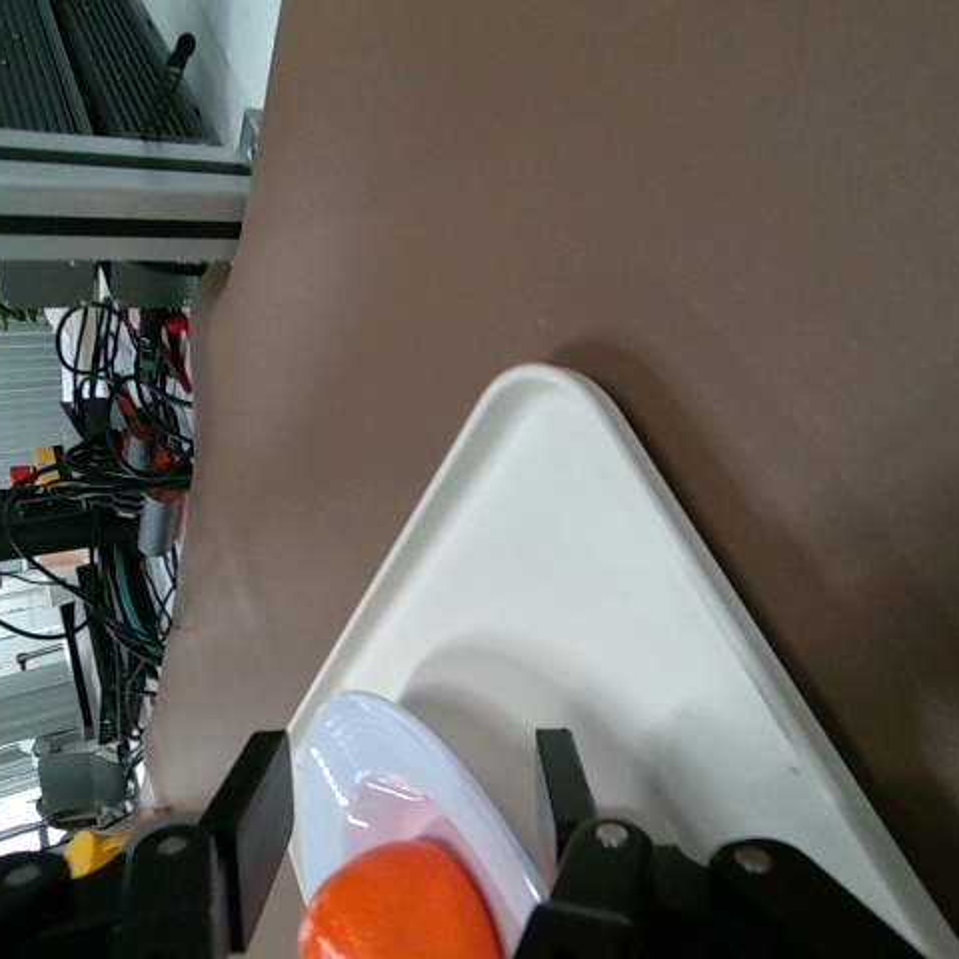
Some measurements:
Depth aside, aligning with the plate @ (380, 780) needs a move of two centimetres to the left and five centimetres down.
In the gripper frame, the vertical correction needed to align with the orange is eight centimetres down.
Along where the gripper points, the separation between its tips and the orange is seven centimetres.
